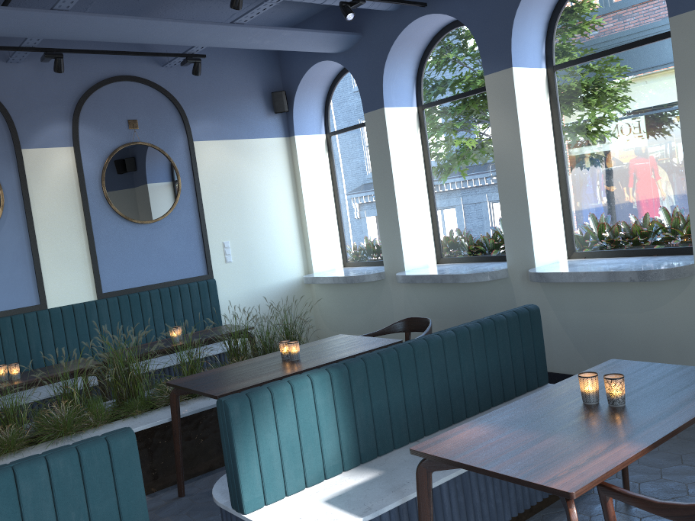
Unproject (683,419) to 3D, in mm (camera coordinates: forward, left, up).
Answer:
(2502, -1226, -580)

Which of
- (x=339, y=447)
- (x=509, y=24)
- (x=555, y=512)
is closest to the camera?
(x=339, y=447)

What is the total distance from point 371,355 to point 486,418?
2.47ft

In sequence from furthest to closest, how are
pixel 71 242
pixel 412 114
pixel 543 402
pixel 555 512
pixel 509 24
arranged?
1. pixel 412 114
2. pixel 71 242
3. pixel 509 24
4. pixel 555 512
5. pixel 543 402

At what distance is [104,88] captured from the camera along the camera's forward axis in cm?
681

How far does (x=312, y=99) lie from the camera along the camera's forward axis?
26.9 ft

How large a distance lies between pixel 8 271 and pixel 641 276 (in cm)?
539

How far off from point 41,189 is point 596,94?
5.09 meters

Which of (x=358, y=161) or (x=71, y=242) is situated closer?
(x=71, y=242)

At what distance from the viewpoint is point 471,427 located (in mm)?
2704

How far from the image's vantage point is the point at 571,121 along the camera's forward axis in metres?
5.84

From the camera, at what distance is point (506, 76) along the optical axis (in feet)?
18.7

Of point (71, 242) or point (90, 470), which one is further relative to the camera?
point (71, 242)

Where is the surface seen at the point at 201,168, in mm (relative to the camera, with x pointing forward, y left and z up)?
(7461, 1624, 1015)

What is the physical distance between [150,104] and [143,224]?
1.28 m

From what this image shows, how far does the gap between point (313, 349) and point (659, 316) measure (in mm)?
2535

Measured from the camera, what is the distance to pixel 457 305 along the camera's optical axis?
6.50 metres

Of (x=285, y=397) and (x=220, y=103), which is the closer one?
(x=285, y=397)

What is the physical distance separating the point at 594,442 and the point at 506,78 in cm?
398

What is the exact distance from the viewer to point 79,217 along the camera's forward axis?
6.62 m

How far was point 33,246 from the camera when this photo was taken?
20.7 ft

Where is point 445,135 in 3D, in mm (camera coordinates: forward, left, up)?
(6952, -1007, 1282)

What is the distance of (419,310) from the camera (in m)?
6.91
